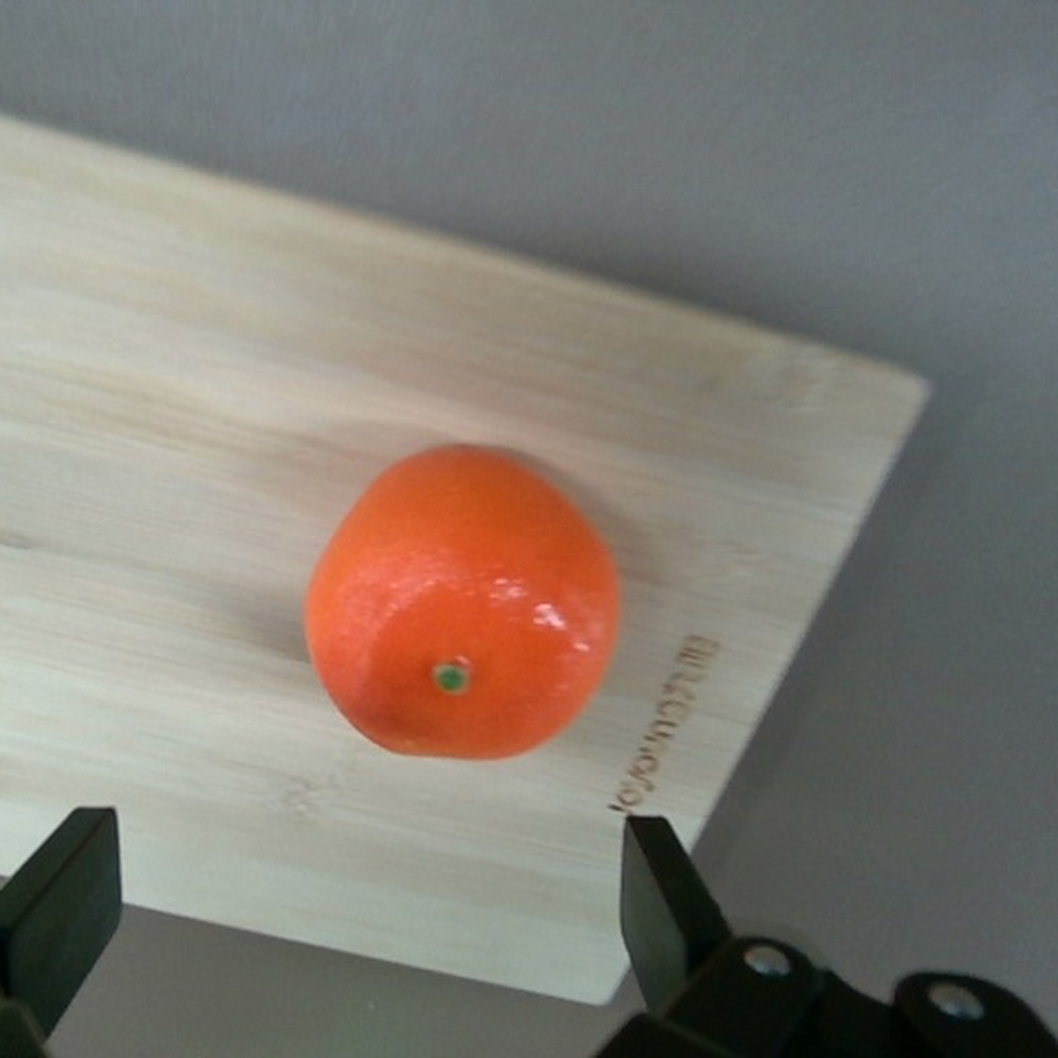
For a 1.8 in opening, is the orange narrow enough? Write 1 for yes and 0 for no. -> 0
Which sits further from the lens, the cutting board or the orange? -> cutting board
